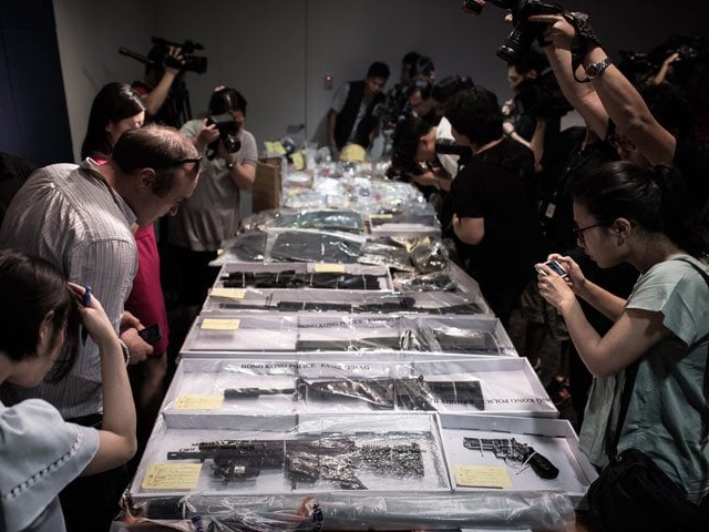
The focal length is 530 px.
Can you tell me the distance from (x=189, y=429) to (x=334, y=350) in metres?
0.53

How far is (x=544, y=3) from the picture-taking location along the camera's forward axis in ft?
5.97

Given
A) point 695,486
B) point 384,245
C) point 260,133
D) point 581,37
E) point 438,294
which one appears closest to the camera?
point 695,486

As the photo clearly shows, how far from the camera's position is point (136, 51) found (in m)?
4.70

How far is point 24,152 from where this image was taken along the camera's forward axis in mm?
2835

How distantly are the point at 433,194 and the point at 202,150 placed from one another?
65.7 inches

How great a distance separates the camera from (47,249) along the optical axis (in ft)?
3.96

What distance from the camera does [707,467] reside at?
129 centimetres

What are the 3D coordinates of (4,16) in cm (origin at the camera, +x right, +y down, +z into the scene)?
(-174, -125, 263)

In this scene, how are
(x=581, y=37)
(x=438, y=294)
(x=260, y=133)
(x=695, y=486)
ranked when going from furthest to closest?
(x=260, y=133) > (x=438, y=294) > (x=581, y=37) > (x=695, y=486)

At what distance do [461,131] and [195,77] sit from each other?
4.14 metres

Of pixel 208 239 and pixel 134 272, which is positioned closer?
pixel 134 272

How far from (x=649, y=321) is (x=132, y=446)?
115cm

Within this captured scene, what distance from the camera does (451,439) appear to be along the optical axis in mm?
1488

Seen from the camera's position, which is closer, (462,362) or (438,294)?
(462,362)

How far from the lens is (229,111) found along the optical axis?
2.75 m

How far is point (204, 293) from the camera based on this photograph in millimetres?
3007

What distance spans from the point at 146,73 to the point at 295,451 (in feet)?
10.8

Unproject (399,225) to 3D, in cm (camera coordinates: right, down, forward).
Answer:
(25, -23, 299)

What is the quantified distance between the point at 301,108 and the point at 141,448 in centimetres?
448

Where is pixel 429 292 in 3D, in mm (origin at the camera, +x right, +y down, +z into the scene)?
(316, 110, 2273)

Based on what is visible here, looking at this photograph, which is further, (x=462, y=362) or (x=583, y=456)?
(x=462, y=362)

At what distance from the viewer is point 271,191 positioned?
318 centimetres
